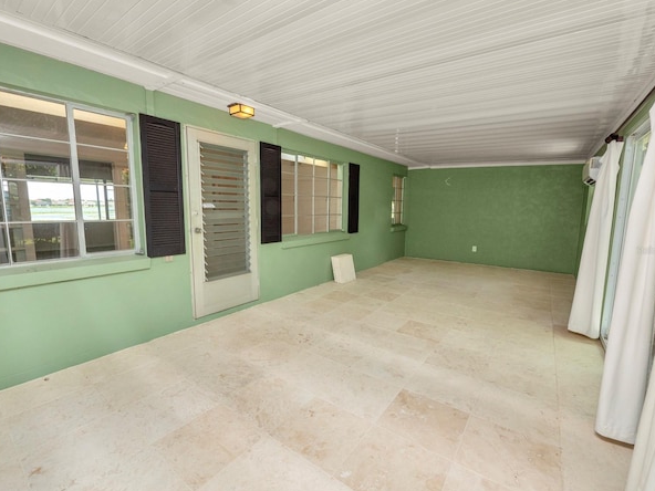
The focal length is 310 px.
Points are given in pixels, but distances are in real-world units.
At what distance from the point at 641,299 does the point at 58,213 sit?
444 cm

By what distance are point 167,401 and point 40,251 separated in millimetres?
3890

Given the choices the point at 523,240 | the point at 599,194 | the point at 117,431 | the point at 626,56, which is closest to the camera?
the point at 117,431

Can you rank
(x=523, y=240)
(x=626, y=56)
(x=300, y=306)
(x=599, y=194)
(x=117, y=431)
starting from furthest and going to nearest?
(x=523, y=240) → (x=300, y=306) → (x=599, y=194) → (x=626, y=56) → (x=117, y=431)

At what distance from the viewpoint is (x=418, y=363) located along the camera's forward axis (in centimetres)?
268

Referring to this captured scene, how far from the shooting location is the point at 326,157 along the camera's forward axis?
16.7 feet

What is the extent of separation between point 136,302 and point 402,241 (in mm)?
6372

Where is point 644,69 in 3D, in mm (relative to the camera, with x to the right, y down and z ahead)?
(2318, -1290, 2285)

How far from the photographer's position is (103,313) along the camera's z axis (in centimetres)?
263

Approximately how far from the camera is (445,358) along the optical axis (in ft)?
9.09

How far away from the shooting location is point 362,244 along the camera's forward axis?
622 cm

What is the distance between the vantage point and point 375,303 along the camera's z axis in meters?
4.27

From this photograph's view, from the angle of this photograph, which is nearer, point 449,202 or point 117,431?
point 117,431

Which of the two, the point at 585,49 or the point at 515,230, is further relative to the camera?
the point at 515,230

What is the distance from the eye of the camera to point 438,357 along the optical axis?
2788 mm

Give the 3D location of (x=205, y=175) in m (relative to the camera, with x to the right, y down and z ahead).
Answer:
(-1.35, -0.77, 3.38)

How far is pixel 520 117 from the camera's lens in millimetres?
3594

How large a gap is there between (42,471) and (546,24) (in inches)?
144

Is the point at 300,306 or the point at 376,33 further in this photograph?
the point at 300,306

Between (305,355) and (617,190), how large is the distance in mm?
3497

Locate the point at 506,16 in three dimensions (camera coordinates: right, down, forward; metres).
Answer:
(1.00, -1.28, 1.74)

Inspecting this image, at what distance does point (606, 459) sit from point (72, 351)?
147 inches

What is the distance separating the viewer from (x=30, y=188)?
9.68 feet
